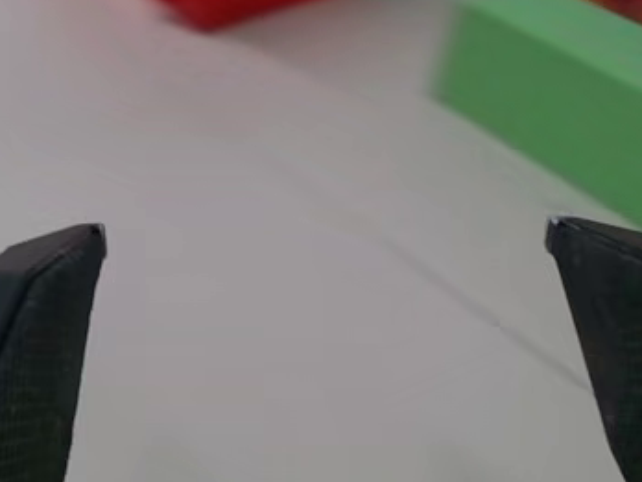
> Work out how far the spot at pixel <615, 10> is from the camera's viewpoint.
A: 12 centimetres
B: 66 centimetres
C: 22 centimetres
D: 38 centimetres
D
> Work out how far the spot at pixel <209, 12> is from the camera's viewpoint.
A: 71 centimetres
B: 33 centimetres
C: 15 centimetres
B
> Work out how far the spot at pixel <530, 135> is from the camera's viewpoint.
A: 6 centimetres
B: 31 centimetres
C: 3 centimetres
D: 14 centimetres
B
